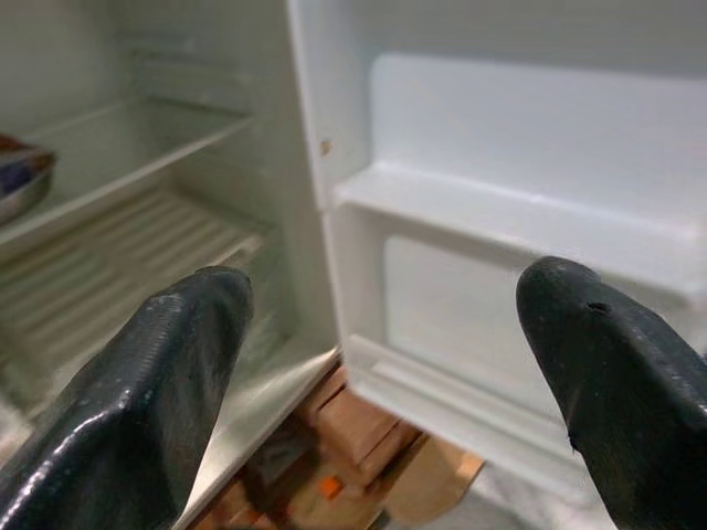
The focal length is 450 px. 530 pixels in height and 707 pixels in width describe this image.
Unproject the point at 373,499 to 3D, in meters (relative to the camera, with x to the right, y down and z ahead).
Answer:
(0.030, 0.405, 0.771)

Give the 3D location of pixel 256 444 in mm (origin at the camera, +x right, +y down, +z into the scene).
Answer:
(-146, 264, 658)

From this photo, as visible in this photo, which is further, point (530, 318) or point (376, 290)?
point (376, 290)

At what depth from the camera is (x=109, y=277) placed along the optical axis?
58.1 centimetres

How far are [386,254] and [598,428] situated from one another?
1.418ft

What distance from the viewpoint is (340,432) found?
0.72 m

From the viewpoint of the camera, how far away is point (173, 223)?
2.176ft

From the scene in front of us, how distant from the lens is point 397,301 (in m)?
0.55

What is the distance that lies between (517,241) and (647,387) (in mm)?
314

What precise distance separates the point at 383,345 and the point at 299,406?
252 millimetres

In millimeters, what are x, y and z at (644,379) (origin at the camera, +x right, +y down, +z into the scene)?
(41, 16, 63)

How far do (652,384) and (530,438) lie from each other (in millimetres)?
511

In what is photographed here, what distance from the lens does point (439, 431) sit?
0.58m

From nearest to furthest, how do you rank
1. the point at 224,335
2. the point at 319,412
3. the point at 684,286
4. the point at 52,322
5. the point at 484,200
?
the point at 224,335 → the point at 684,286 → the point at 484,200 → the point at 52,322 → the point at 319,412

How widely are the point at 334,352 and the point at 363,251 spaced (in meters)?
0.32

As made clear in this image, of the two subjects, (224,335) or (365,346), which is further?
(365,346)

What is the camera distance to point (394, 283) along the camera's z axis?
52.7 cm

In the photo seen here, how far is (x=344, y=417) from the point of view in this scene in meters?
0.73

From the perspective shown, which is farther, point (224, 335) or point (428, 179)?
point (428, 179)

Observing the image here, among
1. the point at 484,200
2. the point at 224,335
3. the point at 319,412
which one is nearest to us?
the point at 224,335

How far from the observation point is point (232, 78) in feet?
1.80

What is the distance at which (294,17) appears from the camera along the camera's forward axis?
1.140 ft

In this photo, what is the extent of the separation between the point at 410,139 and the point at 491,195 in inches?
3.79
